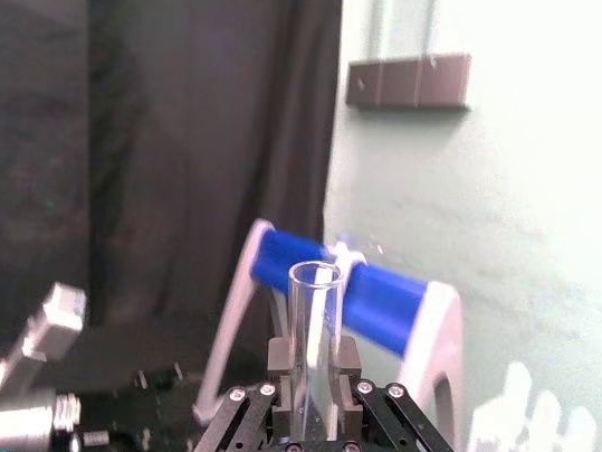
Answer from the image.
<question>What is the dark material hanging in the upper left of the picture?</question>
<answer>A black curtain</answer>
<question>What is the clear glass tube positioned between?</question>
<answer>The clear glass tube is between the black jaws of the gripper.</answer>
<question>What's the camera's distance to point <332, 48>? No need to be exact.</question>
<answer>Approximately 910 millimetres.</answer>
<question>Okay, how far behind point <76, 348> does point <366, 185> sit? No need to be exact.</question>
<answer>Approximately 213 millimetres.</answer>
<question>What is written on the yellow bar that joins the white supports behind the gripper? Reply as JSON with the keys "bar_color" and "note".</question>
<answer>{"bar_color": "blue", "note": "The bar joining the white supports is blue, not yellow, and no writing can be made out on it."}</answer>
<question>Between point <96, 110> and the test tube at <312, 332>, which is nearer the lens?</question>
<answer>The test tube at <312, 332>.</answer>
